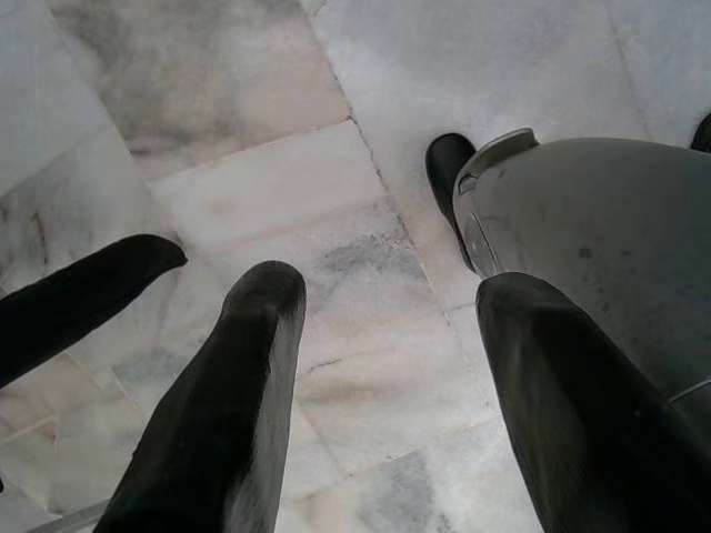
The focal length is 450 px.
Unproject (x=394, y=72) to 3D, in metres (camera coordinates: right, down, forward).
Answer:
(0.043, -0.241, 0.560)

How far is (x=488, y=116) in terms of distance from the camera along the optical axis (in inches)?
22.32

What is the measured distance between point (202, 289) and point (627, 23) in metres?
0.642

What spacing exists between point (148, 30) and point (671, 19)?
2.064ft

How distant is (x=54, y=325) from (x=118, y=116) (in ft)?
1.041

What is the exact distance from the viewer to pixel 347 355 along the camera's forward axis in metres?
0.681

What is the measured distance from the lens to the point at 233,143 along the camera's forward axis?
23.72 inches

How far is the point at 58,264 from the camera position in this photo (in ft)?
2.291

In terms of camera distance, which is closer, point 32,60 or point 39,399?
point 32,60

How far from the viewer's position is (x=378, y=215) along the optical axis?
0.615 m

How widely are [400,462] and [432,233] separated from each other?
377 mm

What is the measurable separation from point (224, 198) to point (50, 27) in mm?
315

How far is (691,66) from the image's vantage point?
53.2 centimetres

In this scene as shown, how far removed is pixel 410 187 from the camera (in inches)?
23.74

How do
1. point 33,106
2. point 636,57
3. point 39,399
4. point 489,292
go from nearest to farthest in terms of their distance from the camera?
point 489,292 → point 636,57 → point 33,106 → point 39,399

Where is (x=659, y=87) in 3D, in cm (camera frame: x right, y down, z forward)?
(36.2, -21.8, 54.7)

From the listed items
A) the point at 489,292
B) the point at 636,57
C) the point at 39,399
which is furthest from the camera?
the point at 39,399

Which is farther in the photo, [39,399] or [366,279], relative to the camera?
[39,399]

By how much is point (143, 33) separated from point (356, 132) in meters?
0.301

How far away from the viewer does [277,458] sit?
0.075 metres

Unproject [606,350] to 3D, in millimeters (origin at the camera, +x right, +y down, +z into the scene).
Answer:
(37, 12, 68)

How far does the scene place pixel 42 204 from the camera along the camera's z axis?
673mm

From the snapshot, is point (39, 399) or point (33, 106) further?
point (39, 399)
